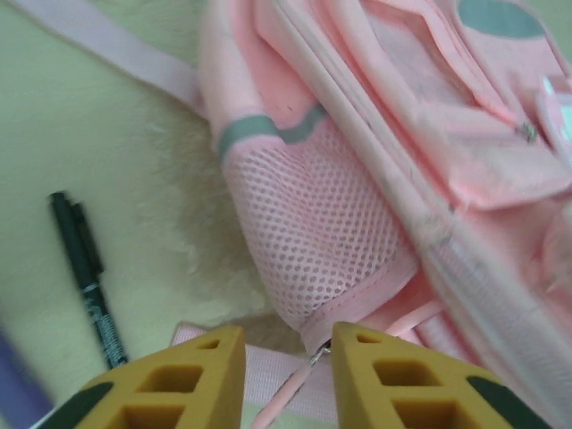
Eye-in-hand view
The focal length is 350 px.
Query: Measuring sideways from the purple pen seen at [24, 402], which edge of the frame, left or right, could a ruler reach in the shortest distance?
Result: left
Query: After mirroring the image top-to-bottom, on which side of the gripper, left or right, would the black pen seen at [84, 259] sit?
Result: left
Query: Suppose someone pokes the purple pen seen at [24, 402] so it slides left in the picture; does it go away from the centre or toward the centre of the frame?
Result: away from the centre
